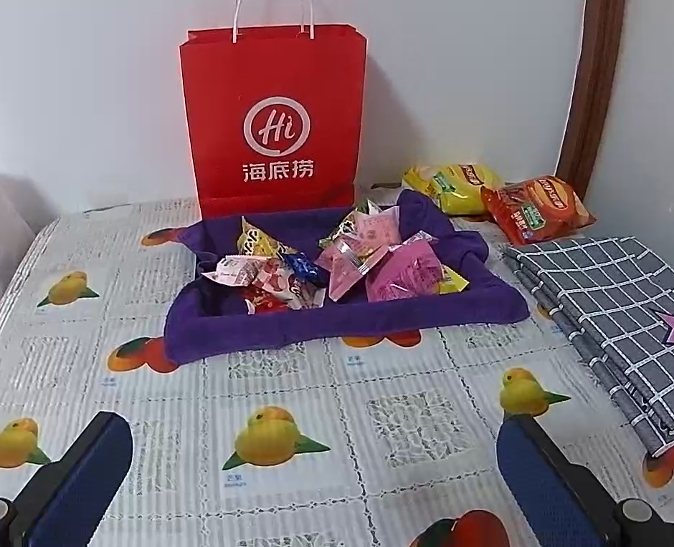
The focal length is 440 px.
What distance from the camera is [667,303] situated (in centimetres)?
48.2

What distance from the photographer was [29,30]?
1.532 ft

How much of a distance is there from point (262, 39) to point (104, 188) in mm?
384

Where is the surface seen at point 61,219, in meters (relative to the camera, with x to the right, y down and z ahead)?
(-0.465, -0.097, 0.639)

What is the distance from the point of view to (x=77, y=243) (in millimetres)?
583

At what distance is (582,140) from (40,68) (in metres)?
0.971

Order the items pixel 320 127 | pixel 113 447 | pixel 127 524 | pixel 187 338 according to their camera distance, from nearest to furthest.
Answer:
pixel 113 447 < pixel 127 524 < pixel 187 338 < pixel 320 127

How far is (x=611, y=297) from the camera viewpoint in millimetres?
485

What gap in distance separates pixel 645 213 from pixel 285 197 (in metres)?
0.631

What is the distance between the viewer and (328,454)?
339 millimetres

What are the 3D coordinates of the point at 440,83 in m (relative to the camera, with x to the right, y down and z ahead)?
(0.176, -0.320, 0.678)

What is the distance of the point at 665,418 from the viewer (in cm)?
32.5

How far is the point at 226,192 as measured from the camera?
59.3 centimetres

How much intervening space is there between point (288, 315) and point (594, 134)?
2.322 feet

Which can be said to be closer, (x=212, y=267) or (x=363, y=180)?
(x=212, y=267)

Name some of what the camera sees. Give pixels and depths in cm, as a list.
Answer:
- purple cloth [344, 321]: 44.1 cm
- tall red paper carrier bag [274, 120]: 53.5 cm
- fruit-printed counter [300, 510]: 29.5 cm
- snacks [337, 267]: 47.5 cm

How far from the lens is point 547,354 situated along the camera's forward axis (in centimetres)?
43.9

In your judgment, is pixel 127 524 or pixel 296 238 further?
pixel 296 238
